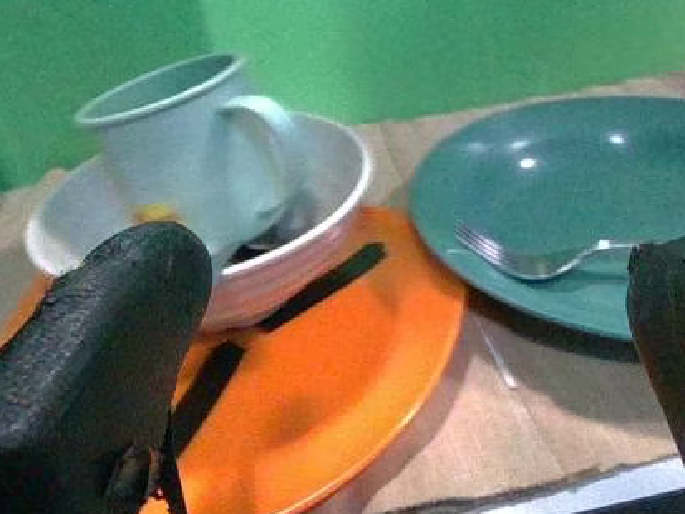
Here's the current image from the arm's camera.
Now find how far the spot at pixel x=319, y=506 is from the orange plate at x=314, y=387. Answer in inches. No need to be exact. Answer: 2 inches
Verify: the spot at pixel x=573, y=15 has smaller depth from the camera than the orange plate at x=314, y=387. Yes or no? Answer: no
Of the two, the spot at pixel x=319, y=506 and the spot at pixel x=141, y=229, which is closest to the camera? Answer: the spot at pixel x=141, y=229
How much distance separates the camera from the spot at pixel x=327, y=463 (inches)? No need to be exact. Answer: 10 inches
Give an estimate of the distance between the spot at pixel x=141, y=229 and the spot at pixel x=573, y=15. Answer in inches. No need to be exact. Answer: 19 inches
